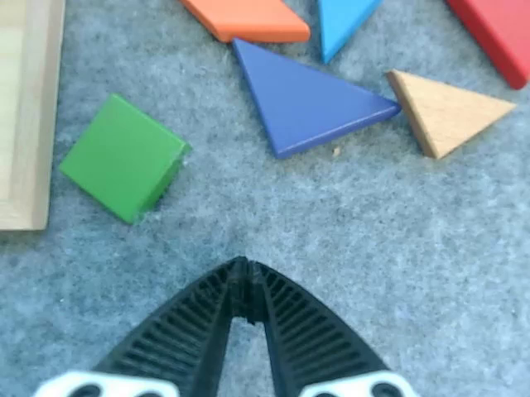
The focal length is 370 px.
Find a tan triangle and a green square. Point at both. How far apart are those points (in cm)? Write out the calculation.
Tan triangle: at (445, 115), depth ≈ 12.5 cm
Green square: at (126, 157), depth ≈ 13.3 cm
Gap across the image ≈ 11.1 cm
Depth gap = 13.3 − 12.5 = 0.8 cm
Straight-line distance = √(gap across the image² + depth gap²) = √(11.1² + 0.8²) = 11.1 cm
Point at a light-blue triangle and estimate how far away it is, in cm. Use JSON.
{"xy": [343, 16], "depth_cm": 13.7}
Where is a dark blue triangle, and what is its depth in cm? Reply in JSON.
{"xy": [308, 107], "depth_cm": 13.2}
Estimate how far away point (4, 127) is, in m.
0.145
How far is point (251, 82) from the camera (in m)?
0.135
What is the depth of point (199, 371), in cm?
8.0
